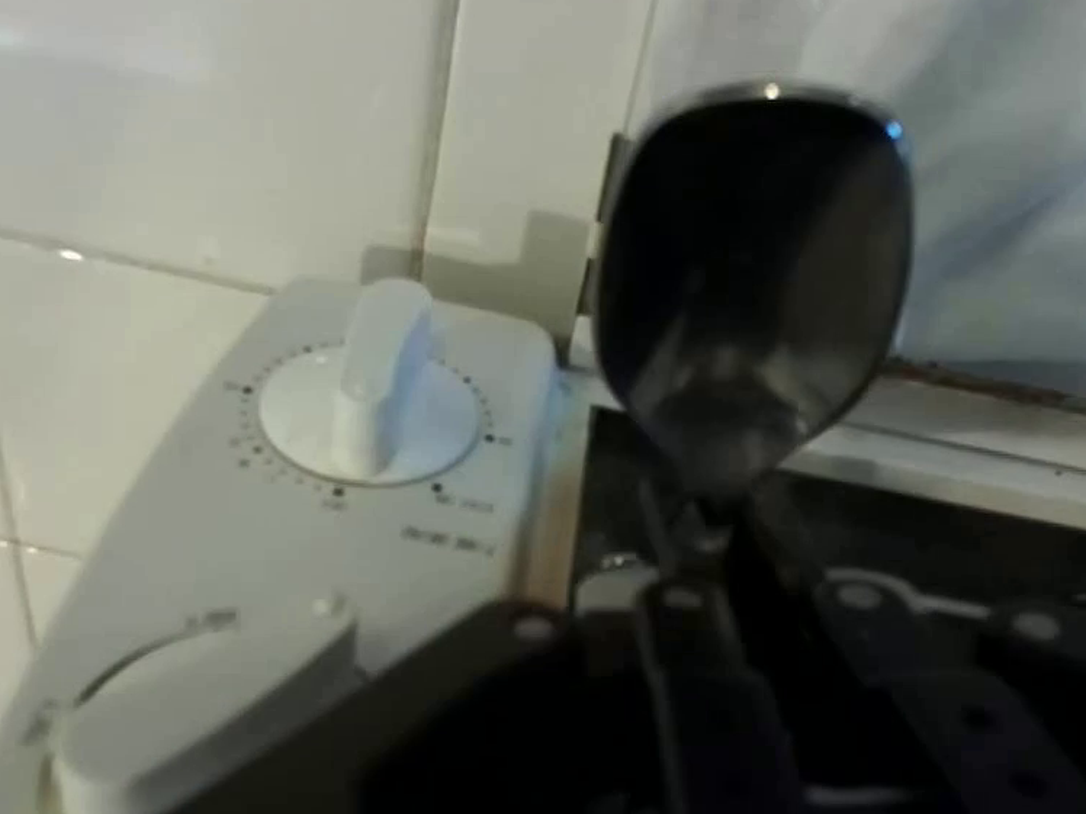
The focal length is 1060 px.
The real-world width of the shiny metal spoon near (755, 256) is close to 0.04 meters.
